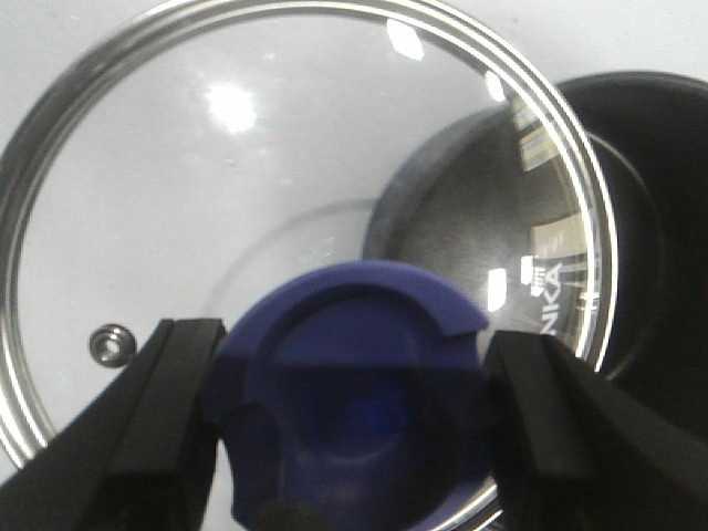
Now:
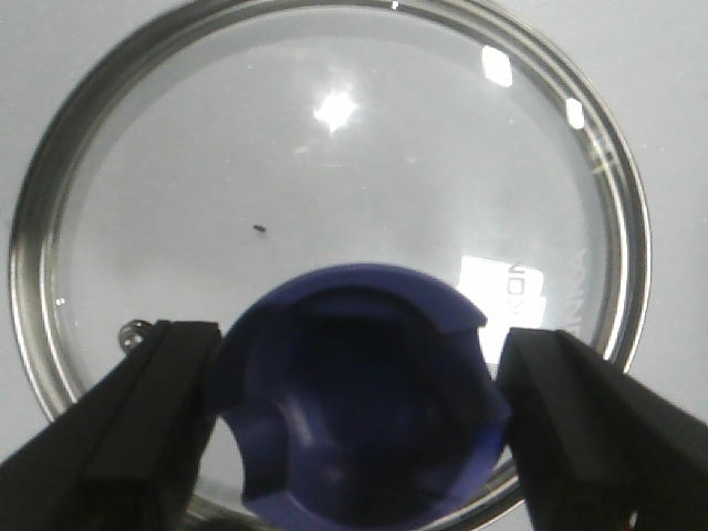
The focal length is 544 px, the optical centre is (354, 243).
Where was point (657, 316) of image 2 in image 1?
hidden
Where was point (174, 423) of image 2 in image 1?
on the gripper
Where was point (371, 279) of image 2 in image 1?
moved
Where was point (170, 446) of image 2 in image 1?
on the gripper
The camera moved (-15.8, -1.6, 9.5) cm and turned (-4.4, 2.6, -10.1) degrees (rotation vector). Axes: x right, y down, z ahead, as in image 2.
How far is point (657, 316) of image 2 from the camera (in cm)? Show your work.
In image 1: hidden, so can't triangulate
Depth by eye ≈ 16.8 cm
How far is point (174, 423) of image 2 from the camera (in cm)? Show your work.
In image 1: it moves with the camera, so can't triangulate
Depth by eye ≈ 8.1 cm
